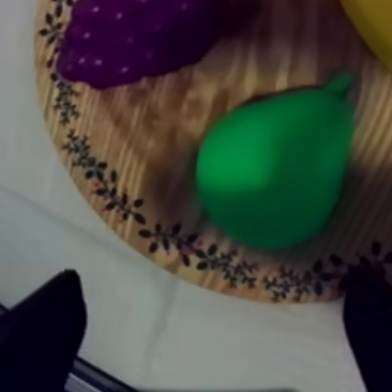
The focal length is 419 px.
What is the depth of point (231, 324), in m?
0.255
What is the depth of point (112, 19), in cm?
18.1
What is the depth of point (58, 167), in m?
0.276
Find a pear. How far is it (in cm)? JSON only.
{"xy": [278, 166], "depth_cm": 16.5}
